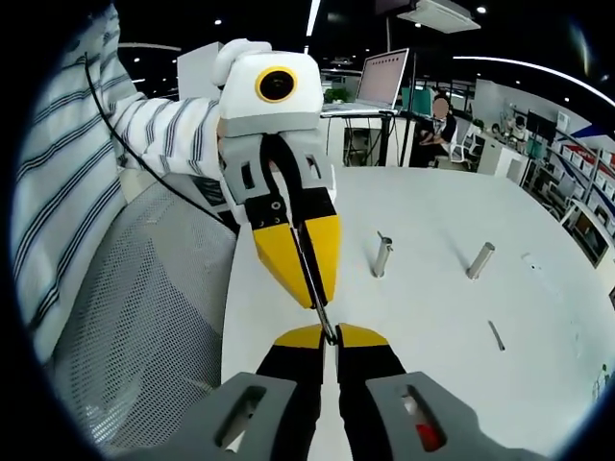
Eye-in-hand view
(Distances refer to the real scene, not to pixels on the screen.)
straight-line distance the spot at pixel [472, 181] to the spot at pixel [220, 277] = 31.9 inches.
distance from camera to the spot at pixel [408, 232] = 13.8 inches.
the spot at pixel [420, 144] camera range = 80.1 inches.
straight-line distance the spot at pixel [408, 232] to the spot at pixel [293, 157] = 11.2 inches.
